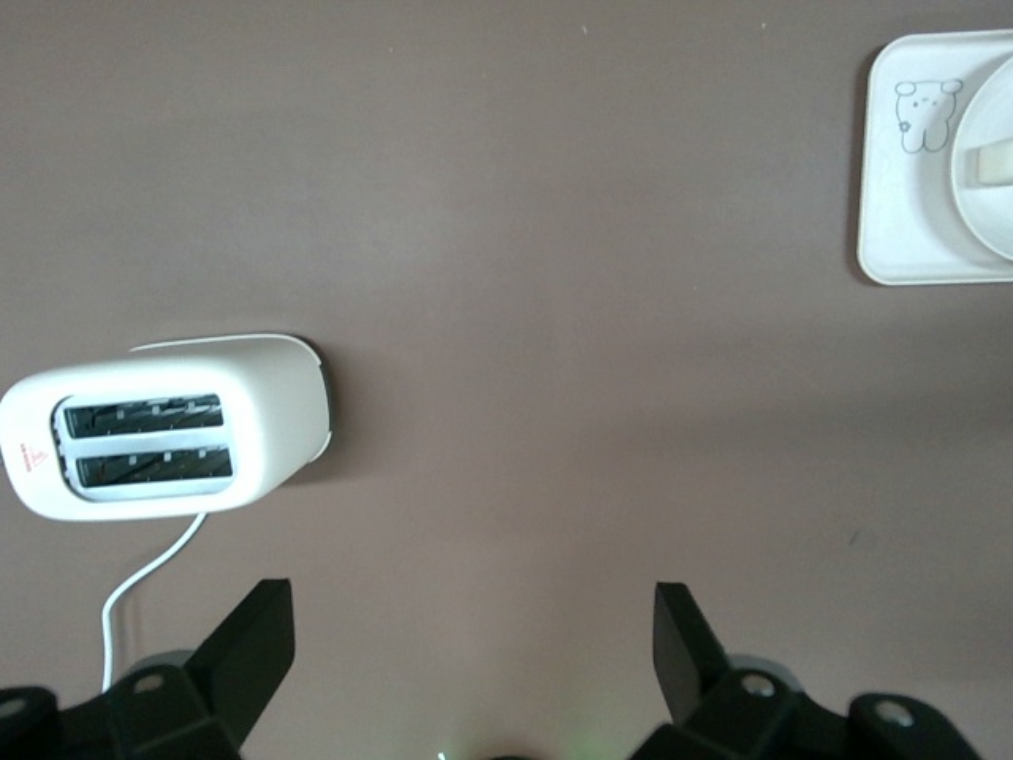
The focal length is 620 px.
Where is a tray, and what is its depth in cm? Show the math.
Position in the image: (915, 241)
Edge pixels: (935, 35), (935, 284)
Size in the image = 284 - 35 = 249 px
Actual size ≈ 22.3 cm
Depth = focal length * actual size / size in the image = 620 * 22.3 / 249 = 55.5 cm
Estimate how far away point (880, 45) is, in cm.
55.7
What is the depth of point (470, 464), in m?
0.64
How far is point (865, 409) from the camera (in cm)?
61.5
